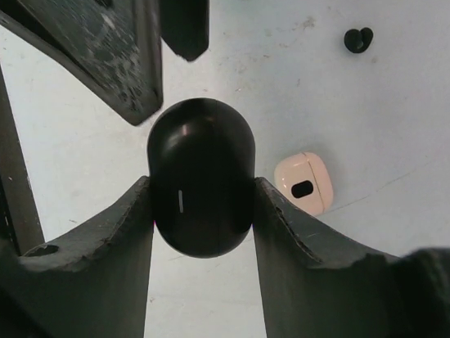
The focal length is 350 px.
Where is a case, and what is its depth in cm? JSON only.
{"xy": [202, 158], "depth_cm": 12.5}
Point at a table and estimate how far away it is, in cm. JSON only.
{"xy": [444, 125], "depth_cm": 33.5}
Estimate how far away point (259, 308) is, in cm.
30.7
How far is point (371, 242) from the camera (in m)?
0.322
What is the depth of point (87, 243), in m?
0.081
